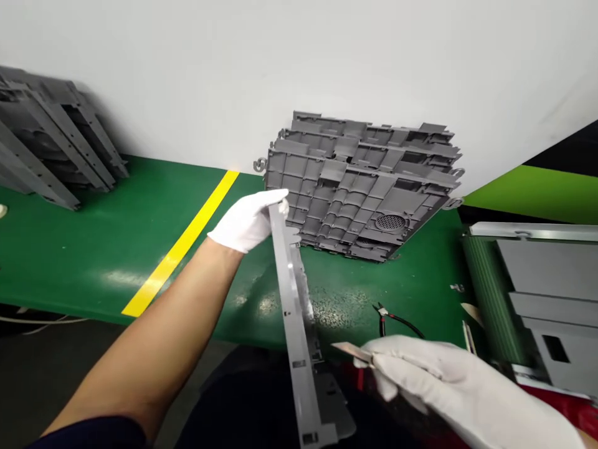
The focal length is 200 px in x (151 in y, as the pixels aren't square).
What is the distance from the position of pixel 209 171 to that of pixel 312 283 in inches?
27.59

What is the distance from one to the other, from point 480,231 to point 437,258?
0.17m

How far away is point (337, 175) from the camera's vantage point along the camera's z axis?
43.7cm

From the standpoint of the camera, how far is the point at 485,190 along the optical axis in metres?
0.96

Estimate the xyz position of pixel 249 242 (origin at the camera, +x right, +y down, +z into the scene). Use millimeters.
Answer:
(-73, 36, 290)

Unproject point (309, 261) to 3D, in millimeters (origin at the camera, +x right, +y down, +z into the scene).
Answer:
(32, 152, 613)

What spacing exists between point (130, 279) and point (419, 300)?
851 mm

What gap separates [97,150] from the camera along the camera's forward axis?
63.2cm

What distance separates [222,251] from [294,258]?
16.2 centimetres

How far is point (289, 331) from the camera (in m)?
0.18

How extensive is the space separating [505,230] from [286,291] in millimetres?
707

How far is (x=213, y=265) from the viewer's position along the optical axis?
10.10 inches

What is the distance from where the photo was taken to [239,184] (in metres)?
0.78

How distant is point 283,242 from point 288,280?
57mm

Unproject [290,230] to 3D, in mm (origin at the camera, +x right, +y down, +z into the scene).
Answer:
(-11, 10, 245)

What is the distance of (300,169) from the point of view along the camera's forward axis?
1.479ft

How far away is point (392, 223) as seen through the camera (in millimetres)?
502

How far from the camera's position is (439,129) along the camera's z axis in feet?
1.58
